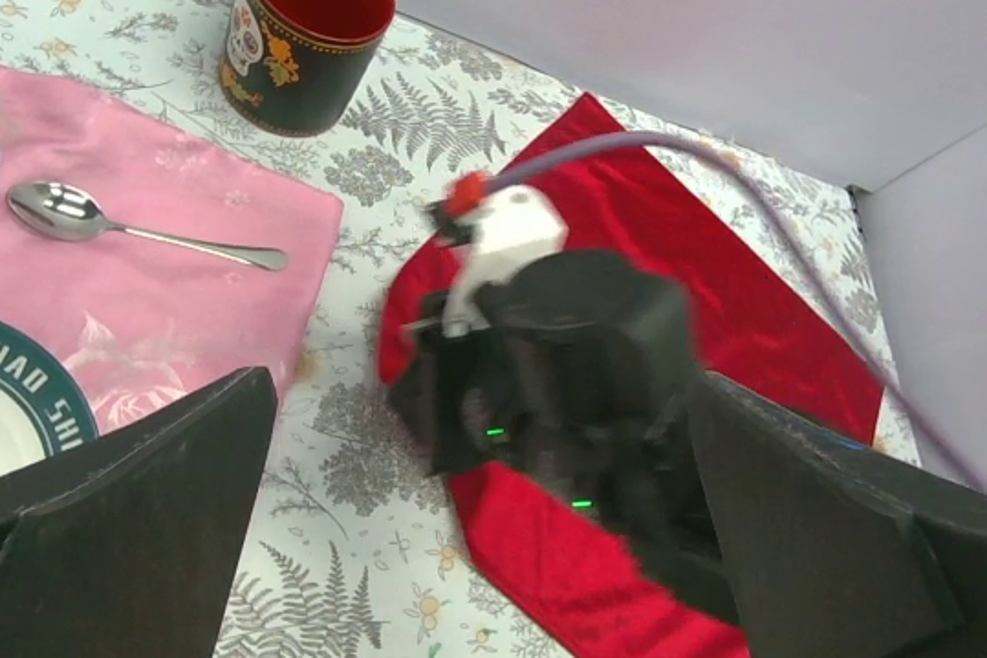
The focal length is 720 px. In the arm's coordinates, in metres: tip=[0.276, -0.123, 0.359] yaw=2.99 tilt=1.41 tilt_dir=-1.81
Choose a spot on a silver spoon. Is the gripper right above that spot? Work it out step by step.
Silver spoon: at (57, 211)
Going straight down, the gripper lands at: (188, 583)
Offset right in the picture ≈ -0.120 m
Offset up in the picture ≈ 0.198 m
Picture right, in the arm's axes = (cos(yaw), sin(yaw)) = (cos(2.99), sin(2.99)) = (-0.989, 0.151)
Picture up, in the arm's axes = (-sin(yaw), cos(yaw)) = (-0.151, -0.989)
Move = offset right * picture right + offset up * picture up = -0.120 * (-0.989, 0.151) + 0.198 * (-0.151, -0.989) = (0.089, -0.214) m
New position = tip + move = (0.276, -0.123) + (0.089, -0.214) = (0.365, -0.337) m
Length of the move = sqrt(0.089^2 + (-0.214)^2) = 0.232 m
Lined up (within 0.02 m)? 0.232 >= 0.02, so no
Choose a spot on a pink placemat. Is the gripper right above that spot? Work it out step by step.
Pink placemat: at (147, 321)
Going straight down, the gripper lands at: (188, 583)
Offset right in the picture ≈ -0.056 m
Offset up in the picture ≈ 0.149 m
Picture right, in the arm's axes = (cos(yaw), sin(yaw)) = (cos(2.99), sin(2.99)) = (-0.989, 0.151)
Picture up, in the arm's axes = (-sin(yaw), cos(yaw)) = (-0.151, -0.989)
Move = offset right * picture right + offset up * picture up = -0.056 * (-0.989, 0.151) + 0.149 * (-0.151, -0.989) = (0.033, -0.156) m
New position = tip + move = (0.276, -0.123) + (0.033, -0.156) = (0.309, -0.279) m
Length of the move = sqrt(0.033^2 + (-0.156)^2) = 0.159 m
Lined up (within 0.02 m)? 0.159 >= 0.02, so no
